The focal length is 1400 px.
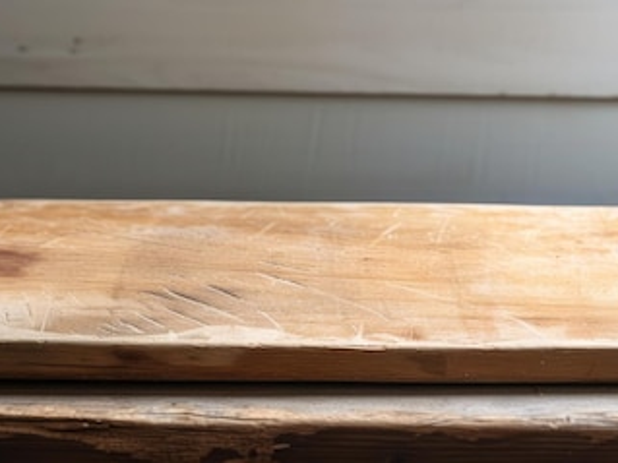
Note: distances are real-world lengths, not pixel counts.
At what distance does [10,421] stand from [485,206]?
391 millimetres

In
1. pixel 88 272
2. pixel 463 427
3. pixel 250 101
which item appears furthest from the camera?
pixel 250 101

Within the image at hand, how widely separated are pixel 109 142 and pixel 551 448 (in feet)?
1.67

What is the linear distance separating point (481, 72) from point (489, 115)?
0.12ft

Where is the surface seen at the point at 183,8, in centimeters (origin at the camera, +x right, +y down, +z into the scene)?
(-9, -17, 104)

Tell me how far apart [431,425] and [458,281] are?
0.50 ft

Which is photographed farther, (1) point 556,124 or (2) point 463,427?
(1) point 556,124

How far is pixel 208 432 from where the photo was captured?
67cm

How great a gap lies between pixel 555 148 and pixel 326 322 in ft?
1.28

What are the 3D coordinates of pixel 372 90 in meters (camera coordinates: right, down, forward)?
(0.05, -0.11, 1.05)

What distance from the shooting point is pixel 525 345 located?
0.71 m

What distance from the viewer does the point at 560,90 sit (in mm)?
1052

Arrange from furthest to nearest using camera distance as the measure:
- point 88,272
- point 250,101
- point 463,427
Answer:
point 250,101, point 88,272, point 463,427

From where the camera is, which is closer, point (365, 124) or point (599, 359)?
point (599, 359)

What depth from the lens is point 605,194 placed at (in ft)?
3.58

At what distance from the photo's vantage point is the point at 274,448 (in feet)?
2.22

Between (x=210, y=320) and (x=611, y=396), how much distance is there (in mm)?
212

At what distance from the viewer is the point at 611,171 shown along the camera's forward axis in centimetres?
108

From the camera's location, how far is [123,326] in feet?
2.40

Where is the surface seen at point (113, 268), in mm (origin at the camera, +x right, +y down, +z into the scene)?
(-116, 22, 826)

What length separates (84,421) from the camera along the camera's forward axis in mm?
672

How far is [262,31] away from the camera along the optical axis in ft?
3.41

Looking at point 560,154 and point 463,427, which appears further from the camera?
point 560,154
